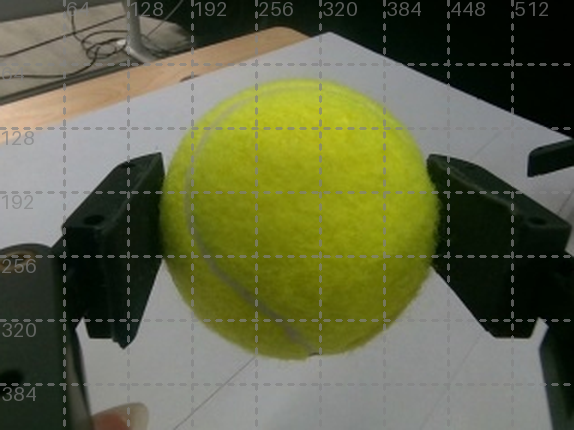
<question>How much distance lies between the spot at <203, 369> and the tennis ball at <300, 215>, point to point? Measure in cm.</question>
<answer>16.8</answer>
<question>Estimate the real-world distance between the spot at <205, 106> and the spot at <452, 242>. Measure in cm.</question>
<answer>36.9</answer>
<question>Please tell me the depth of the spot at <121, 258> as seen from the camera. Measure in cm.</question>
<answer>7.7</answer>
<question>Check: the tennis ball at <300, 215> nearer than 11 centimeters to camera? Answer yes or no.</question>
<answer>Yes</answer>
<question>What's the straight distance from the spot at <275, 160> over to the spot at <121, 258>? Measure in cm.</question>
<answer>3.8</answer>
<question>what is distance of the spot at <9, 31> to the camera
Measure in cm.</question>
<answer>193.2</answer>
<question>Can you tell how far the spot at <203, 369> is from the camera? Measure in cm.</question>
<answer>21.7</answer>
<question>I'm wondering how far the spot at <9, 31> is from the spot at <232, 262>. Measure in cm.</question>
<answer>253.2</answer>
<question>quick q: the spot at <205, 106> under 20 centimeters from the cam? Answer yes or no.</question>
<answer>No</answer>
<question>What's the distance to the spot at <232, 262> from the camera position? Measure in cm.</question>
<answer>8.5</answer>
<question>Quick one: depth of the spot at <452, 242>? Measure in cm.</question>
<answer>9.9</answer>
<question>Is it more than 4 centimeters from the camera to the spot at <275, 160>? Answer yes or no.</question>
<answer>Yes</answer>
